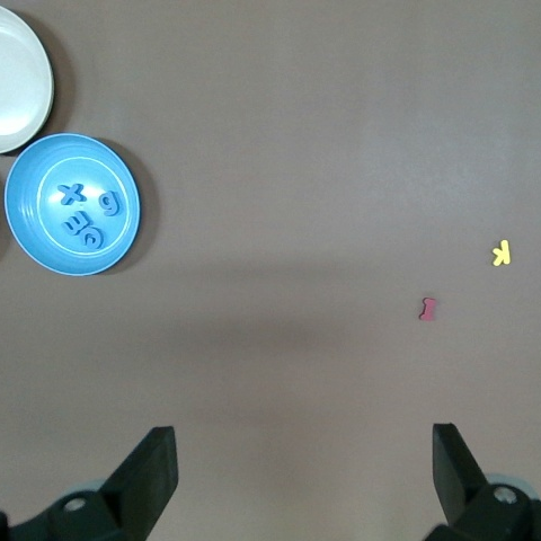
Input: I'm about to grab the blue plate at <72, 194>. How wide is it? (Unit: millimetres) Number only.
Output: 193
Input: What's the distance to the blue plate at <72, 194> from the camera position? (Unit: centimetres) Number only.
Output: 62.2
